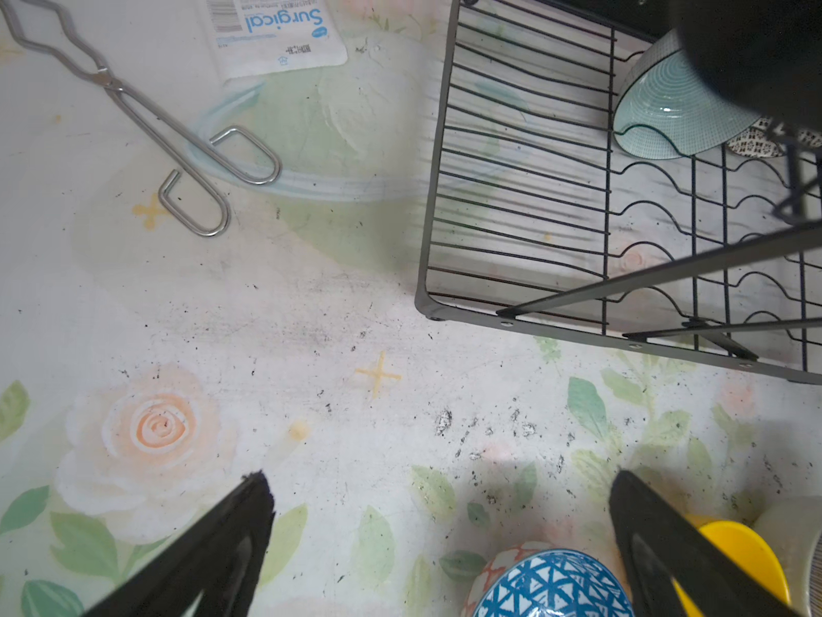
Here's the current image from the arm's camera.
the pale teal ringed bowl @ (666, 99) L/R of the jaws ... right
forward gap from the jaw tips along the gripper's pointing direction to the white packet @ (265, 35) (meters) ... 0.26
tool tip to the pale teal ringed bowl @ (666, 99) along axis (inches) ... 11
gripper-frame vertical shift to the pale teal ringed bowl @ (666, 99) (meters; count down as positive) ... -0.10
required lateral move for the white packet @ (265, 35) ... left
